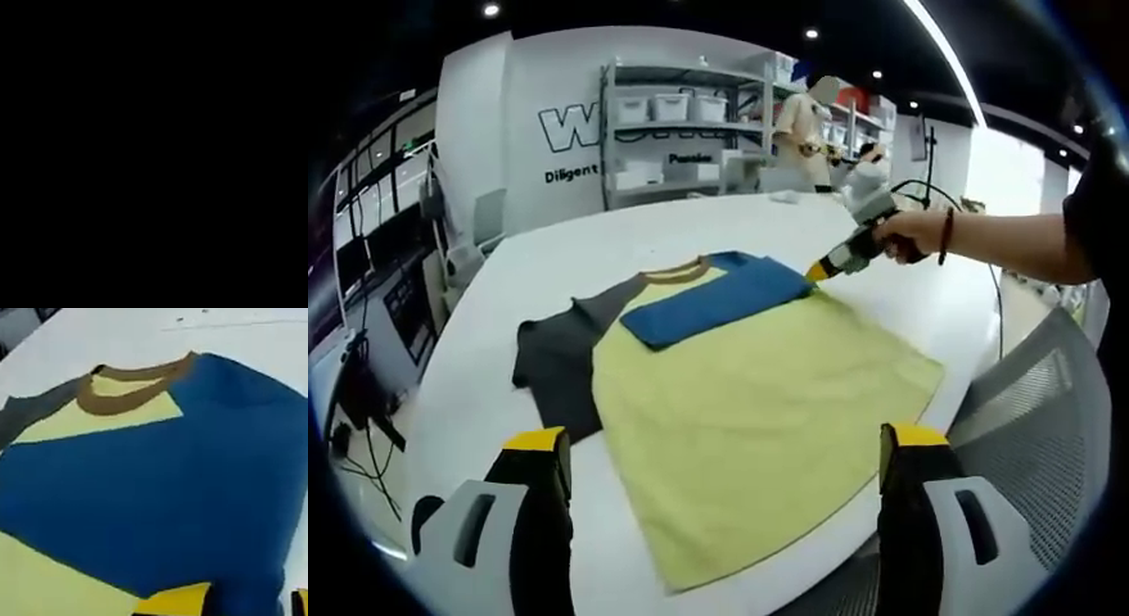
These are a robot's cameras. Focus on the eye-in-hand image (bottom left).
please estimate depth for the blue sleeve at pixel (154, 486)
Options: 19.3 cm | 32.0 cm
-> 19.3 cm
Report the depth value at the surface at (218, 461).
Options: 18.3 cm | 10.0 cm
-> 18.3 cm
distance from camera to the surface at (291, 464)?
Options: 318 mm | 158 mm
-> 158 mm
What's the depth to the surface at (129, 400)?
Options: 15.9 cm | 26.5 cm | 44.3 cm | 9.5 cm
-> 26.5 cm
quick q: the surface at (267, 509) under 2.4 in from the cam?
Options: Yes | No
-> No
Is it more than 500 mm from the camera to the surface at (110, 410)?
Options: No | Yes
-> No
